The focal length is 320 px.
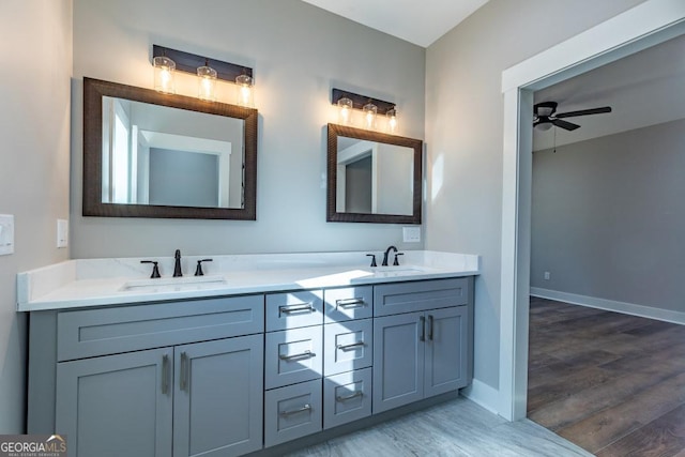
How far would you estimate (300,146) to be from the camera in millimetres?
2146

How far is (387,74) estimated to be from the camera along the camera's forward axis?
97.8 inches

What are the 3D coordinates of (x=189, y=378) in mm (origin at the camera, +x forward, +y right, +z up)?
(1351, -652, -641)

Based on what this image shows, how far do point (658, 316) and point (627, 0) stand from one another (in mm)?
4412

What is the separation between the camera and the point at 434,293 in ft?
6.61

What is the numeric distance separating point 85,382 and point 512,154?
7.81ft

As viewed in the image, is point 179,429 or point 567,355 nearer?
point 179,429

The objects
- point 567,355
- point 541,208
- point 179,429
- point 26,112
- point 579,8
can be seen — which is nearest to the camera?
point 26,112

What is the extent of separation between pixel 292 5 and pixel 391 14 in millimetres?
695

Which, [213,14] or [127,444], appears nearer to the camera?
[127,444]

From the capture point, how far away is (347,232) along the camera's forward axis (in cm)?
232

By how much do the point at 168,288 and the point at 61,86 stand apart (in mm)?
1052

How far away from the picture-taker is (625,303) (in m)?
4.37

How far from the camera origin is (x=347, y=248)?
2.32m

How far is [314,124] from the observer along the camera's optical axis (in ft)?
7.20

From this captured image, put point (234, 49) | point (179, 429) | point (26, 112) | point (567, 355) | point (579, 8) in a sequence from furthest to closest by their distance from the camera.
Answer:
point (567, 355) > point (234, 49) > point (579, 8) > point (179, 429) > point (26, 112)

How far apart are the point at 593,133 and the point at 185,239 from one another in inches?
214

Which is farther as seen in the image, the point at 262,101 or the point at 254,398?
the point at 262,101

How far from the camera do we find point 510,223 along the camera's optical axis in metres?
1.94

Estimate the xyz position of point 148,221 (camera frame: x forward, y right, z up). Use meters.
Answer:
(1.73, -1.06, 0.04)

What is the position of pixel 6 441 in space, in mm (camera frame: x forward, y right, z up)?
(1014, -1077, -684)

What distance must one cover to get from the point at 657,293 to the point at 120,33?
20.0 feet

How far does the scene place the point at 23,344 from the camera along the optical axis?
1142 millimetres
